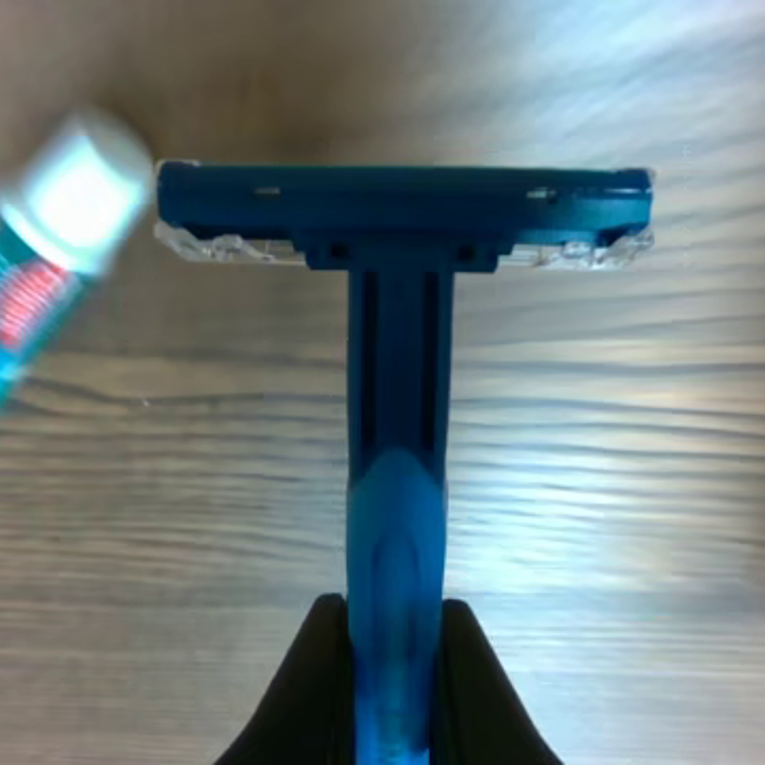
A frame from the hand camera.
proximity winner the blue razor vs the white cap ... The blue razor.
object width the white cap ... 33 millimetres.
